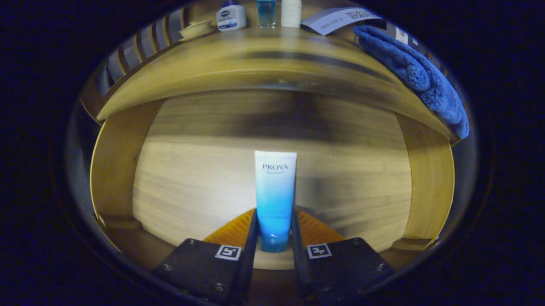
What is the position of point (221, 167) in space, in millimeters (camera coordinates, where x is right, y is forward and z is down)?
(-66, 164, 12)

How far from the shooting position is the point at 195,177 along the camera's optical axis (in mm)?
157

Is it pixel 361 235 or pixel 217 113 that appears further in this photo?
pixel 217 113

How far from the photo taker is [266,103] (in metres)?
0.203

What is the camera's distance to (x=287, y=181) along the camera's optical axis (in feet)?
0.375

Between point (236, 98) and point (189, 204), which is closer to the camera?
point (189, 204)

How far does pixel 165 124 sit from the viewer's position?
0.185 metres

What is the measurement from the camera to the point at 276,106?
202 millimetres

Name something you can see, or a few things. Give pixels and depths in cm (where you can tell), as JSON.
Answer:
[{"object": "blue towel", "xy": [419, 75]}, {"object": "paper sheet", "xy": [336, 18]}, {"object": "open wooden drawer", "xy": [115, 170]}, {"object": "small dish", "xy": [196, 29]}, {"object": "blue-and-white cosmetic tube", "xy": [275, 191], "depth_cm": 11.5}, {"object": "white bottle", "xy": [291, 11]}]

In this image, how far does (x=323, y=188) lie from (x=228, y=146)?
0.440 feet

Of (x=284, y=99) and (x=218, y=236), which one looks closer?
(x=218, y=236)

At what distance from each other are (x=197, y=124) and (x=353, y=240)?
9.45 inches

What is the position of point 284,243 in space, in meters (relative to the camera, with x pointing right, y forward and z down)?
(0.010, 0.118, 0.100)

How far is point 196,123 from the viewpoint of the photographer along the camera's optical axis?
18.6cm

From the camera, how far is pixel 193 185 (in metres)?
0.152

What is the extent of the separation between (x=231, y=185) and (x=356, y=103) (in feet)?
0.885

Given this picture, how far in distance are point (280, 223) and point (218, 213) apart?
7.5 cm

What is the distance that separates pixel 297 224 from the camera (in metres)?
0.104
